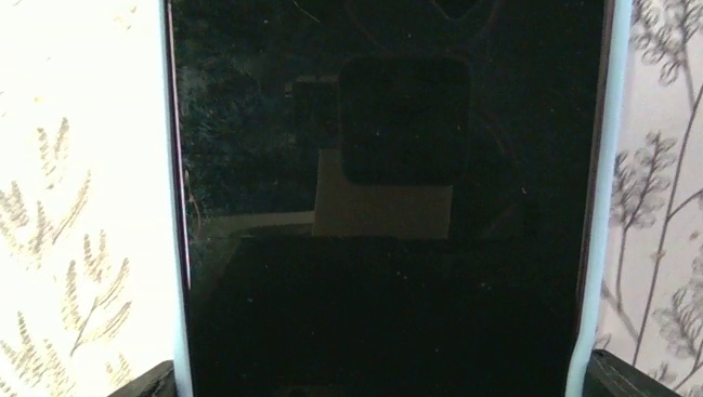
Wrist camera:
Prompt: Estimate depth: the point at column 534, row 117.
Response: Roughly 3.2 inches from the viewpoint.

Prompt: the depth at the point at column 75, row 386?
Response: Close to 4.0 inches.

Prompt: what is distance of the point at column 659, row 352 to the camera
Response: 3.7 inches from the camera.

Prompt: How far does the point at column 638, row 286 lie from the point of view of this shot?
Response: 3.6 inches from the camera.

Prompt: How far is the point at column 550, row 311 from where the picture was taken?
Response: I'd estimate 3.3 inches.

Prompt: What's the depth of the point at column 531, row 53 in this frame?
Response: Close to 3.1 inches.

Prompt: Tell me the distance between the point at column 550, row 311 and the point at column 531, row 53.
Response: Close to 1.8 inches.

